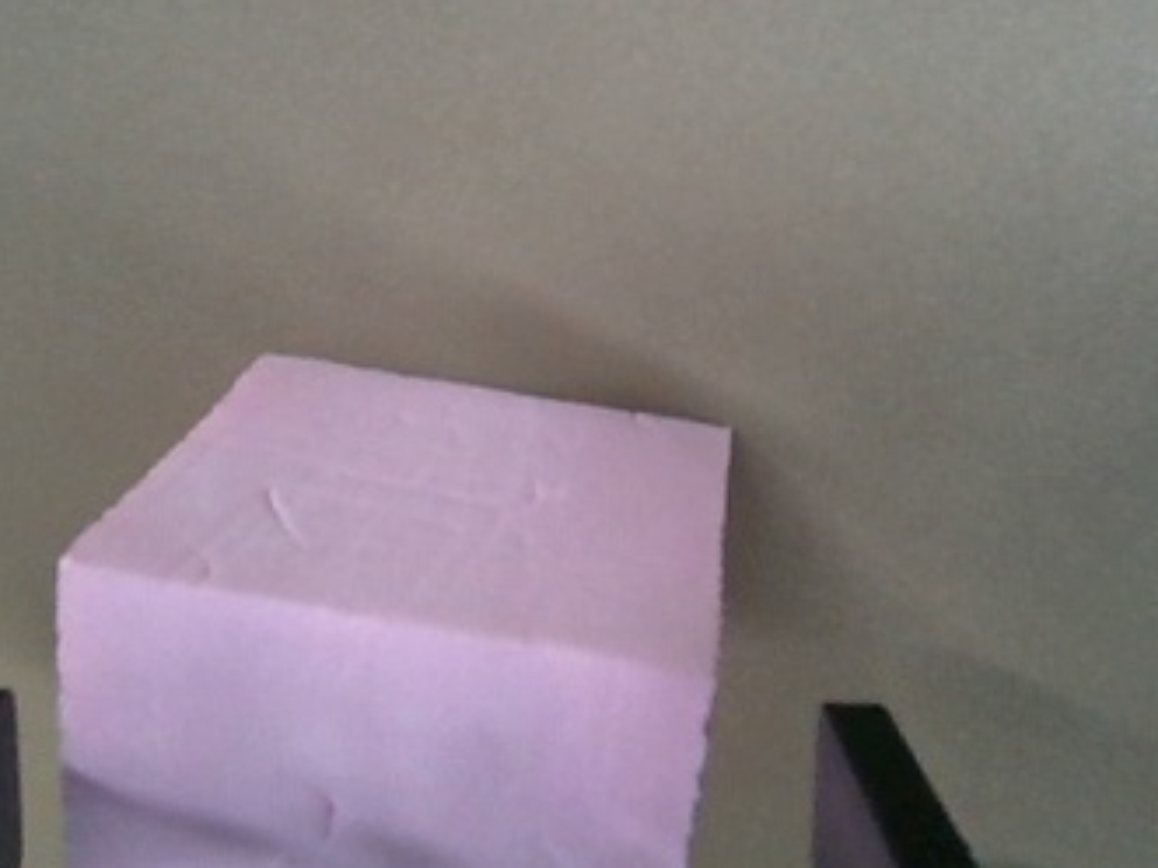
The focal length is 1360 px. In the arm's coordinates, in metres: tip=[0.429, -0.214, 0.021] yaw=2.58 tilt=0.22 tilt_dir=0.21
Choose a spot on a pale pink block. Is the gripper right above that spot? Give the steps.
Pale pink block: at (400, 750)
Spot straight below the gripper: (419, 769)
Gap right in the picture ≈ 0.006 m
Gap up in the picture ≈ 0.024 m
Picture right, in the arm's axes = (cos(yaw), sin(yaw)) = (cos(2.58), sin(2.58)) = (-0.846, 0.533)
Picture up, in the arm's axes = (-sin(yaw), cos(yaw)) = (-0.533, -0.846)
Move = gap right × picture right + gap up × picture up = 0.006 × (-0.846, 0.533) + 0.024 × (-0.533, -0.846) = (-0.018, -0.017) m
New position = tip + move = (0.429, -0.214) + (-0.018, -0.017) = (0.411, -0.231) m
Distance to move = √((-0.018)² + (-0.017)²) = 0.025 m
Lined up (within 0.02 m)? 0.025 ≥ 0.02, so no
